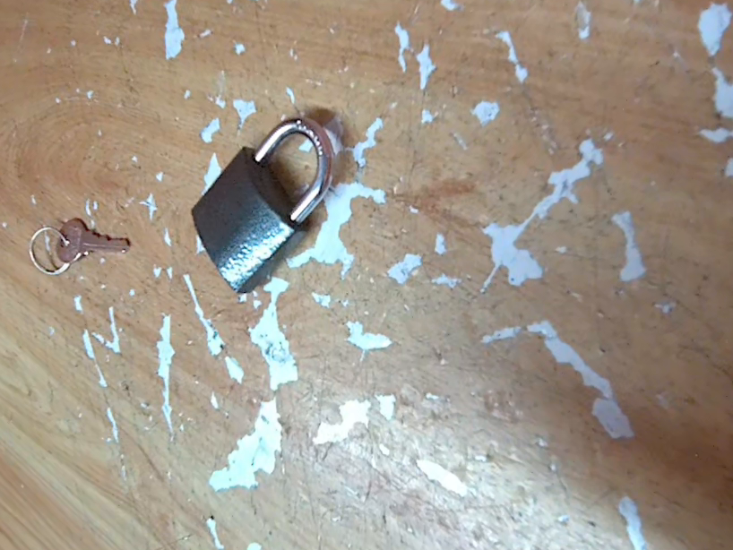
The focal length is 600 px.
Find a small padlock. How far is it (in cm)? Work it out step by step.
Pixel: (250, 220)
Edge pixels: (212, 261), (323, 128)
Apparent size = √((323 - 212)² + (261 - 128)²) = 173 px
Actual size ≈ 5.1 cm
Distance from the camera = focal length × actual size / apparent size = 600 × 5.1 / 173 = 17.7 cm
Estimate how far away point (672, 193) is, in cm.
13.3
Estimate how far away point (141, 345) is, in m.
0.221
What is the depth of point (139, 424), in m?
0.220
